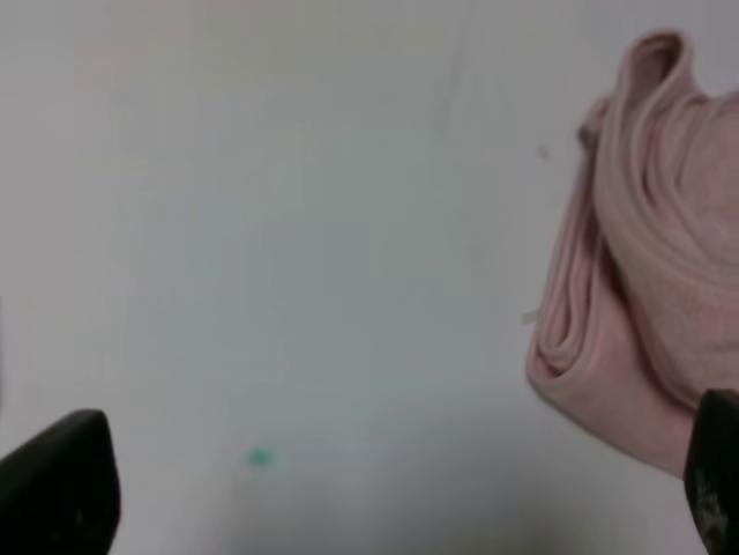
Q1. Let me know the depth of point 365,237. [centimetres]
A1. Around 32.0 centimetres.

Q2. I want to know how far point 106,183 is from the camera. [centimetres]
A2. Around 28.5 centimetres.

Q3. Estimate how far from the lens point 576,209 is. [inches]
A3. Around 14.3 inches.

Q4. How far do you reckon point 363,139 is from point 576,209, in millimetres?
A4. Around 119 millimetres.

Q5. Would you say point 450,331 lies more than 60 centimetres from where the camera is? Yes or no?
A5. No.

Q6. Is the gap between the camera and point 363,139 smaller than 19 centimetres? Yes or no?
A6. No.

